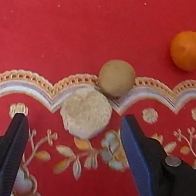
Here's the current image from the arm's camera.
### Is the tan round fruit @ (x=117, y=78) small enough across to fit a 0.038 metres opening? Return a boolean.
True

### Please compute the straight-line distance between the pale cut fruit @ (x=85, y=116) and the tan round fruit @ (x=117, y=78).
Approximately 0.031 metres

